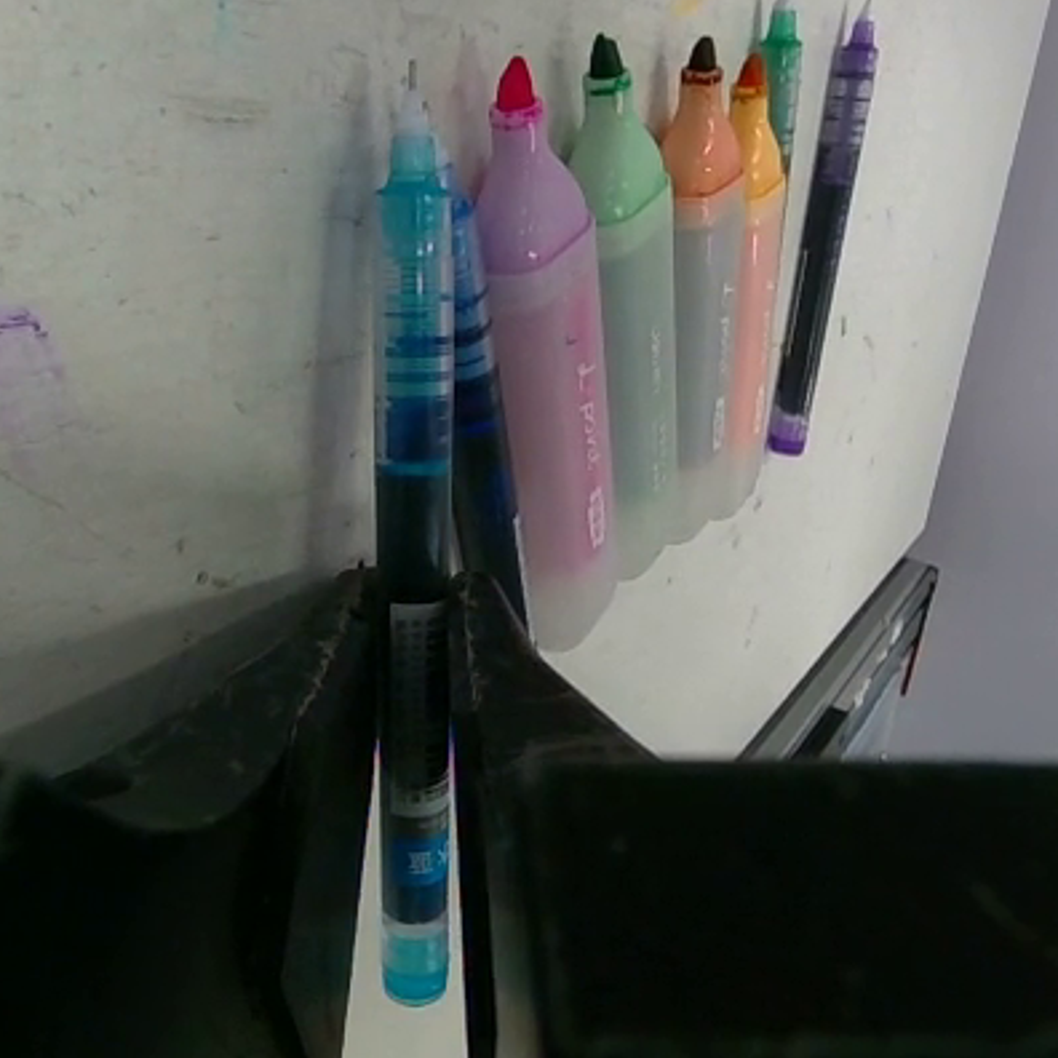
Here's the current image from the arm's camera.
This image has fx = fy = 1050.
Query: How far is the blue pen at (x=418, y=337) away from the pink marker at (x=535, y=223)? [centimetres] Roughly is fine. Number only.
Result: 3
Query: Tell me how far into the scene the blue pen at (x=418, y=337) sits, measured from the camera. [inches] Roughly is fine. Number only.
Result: 5
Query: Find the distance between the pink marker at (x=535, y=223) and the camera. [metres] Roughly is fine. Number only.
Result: 0.15
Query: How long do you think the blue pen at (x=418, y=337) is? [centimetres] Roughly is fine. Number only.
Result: 13
